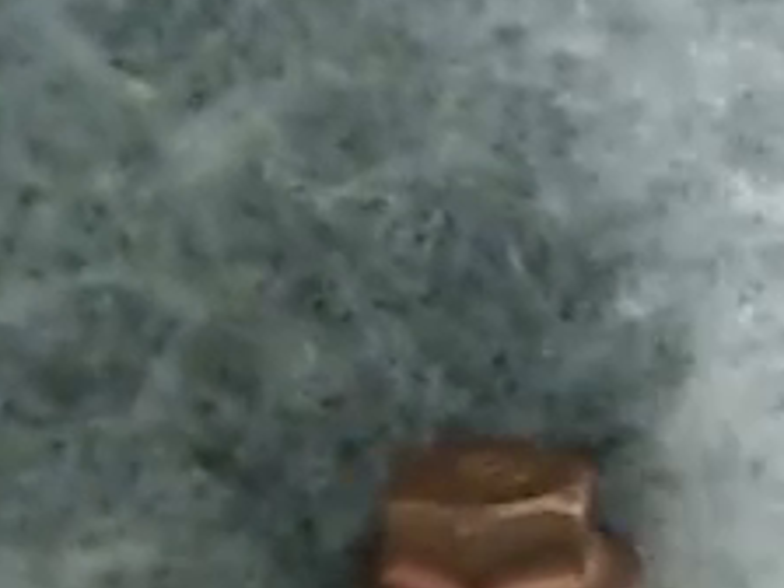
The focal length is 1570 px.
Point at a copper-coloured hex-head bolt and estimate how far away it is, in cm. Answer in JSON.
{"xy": [491, 554], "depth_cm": 10.8}
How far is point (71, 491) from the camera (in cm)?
11.7
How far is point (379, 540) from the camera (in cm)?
11.0
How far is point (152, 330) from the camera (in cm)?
11.5
